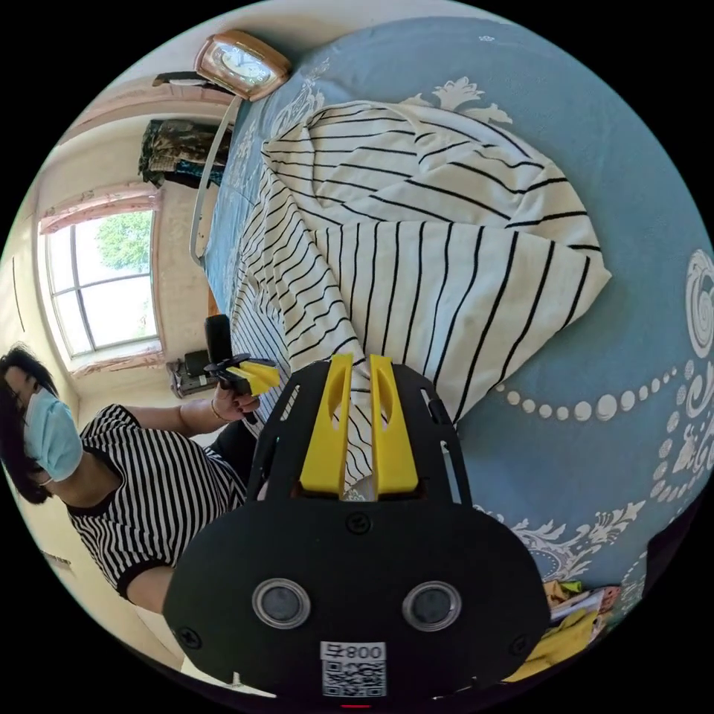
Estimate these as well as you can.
The distance between the lens and the surface at (237, 290) is 22 inches.
The distance between the lens and the surface at (529, 477) is 6 inches.
The distance between the lens and the surface at (467, 393) is 7 inches.
The distance between the lens and the surface at (265, 223) is 14 inches.
The distance between the lens and the surface at (246, 301) is 20 inches.
